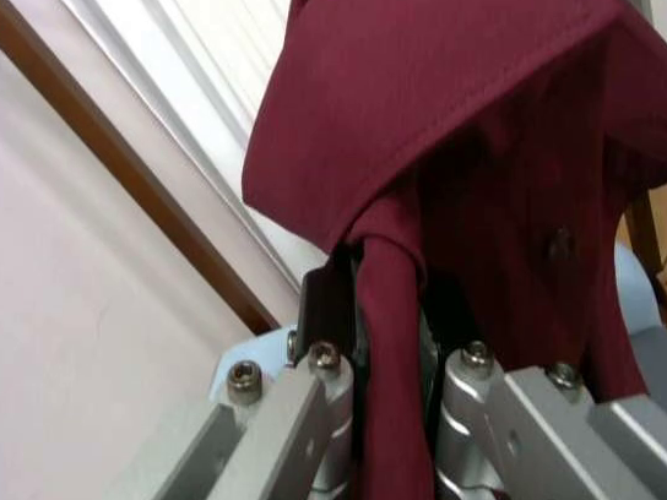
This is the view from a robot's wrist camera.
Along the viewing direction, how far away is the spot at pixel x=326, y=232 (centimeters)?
~13.4 cm
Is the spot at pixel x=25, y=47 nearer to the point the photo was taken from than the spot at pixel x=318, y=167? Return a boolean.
false
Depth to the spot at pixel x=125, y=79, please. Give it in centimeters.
~116.0 cm
